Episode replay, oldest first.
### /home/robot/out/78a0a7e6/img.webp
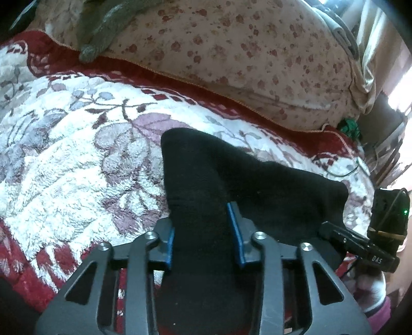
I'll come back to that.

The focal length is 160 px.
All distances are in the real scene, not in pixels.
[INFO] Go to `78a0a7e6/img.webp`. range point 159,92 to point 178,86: 0.080 metres
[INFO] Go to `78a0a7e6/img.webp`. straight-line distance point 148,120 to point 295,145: 0.438 metres
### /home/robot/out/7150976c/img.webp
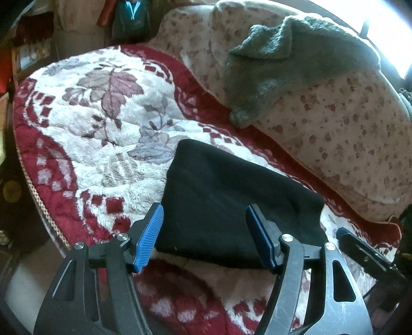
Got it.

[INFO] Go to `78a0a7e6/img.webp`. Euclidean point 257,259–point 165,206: 0.101 metres
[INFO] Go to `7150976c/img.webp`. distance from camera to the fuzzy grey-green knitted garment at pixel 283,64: 0.354 metres
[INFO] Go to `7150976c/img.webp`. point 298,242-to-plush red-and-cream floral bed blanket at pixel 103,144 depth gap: 0.179 metres
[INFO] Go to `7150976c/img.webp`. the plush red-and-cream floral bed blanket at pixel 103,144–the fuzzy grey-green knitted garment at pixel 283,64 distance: 0.509 metres
